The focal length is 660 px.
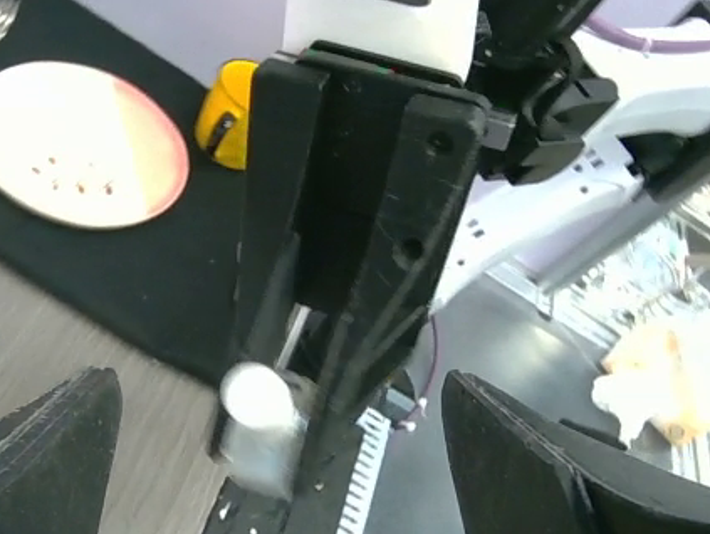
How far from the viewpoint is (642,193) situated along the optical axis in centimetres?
54.0

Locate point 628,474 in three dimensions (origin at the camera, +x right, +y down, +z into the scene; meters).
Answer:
(0.035, 0.026, 0.086)

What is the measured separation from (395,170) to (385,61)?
3.8 cm

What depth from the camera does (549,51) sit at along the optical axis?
0.28m

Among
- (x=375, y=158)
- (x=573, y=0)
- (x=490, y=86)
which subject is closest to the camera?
(x=375, y=158)

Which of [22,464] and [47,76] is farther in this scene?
[47,76]

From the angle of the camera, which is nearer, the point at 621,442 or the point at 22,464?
the point at 22,464

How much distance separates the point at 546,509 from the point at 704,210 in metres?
1.36

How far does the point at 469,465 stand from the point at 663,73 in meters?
0.35

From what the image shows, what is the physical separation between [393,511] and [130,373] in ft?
0.86

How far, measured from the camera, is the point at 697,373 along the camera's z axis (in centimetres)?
81.1

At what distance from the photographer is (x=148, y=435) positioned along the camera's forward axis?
507mm

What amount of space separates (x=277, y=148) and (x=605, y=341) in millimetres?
808

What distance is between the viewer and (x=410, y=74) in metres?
0.21

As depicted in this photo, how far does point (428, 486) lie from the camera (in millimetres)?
624

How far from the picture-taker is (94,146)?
63.3cm

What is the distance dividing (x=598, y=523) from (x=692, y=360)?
2.750 feet

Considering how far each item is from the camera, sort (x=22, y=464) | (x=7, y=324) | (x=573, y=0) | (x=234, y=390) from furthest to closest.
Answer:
(x=7, y=324)
(x=573, y=0)
(x=234, y=390)
(x=22, y=464)

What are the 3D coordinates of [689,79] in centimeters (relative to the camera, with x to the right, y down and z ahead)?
(19.7, -11.0, 41.3)

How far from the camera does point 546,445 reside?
3.79 inches

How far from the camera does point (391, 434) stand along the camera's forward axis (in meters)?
0.64

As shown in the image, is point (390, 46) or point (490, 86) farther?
point (490, 86)

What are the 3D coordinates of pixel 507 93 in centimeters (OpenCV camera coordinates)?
(6.7, -7.7, 30.5)
